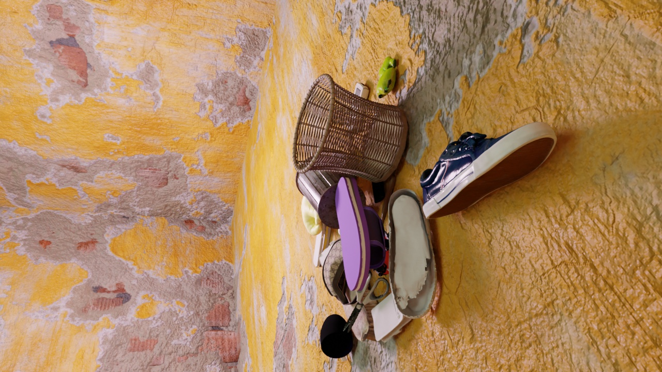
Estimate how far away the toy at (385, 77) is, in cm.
115.1
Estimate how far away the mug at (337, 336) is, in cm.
126.3
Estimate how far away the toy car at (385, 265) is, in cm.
105.6
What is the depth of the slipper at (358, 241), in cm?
100.1
